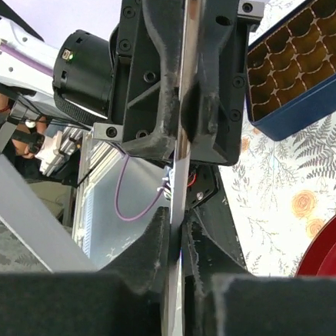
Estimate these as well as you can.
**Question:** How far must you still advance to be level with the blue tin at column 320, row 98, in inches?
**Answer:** around 10.9 in

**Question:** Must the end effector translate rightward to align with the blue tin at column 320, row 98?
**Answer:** yep

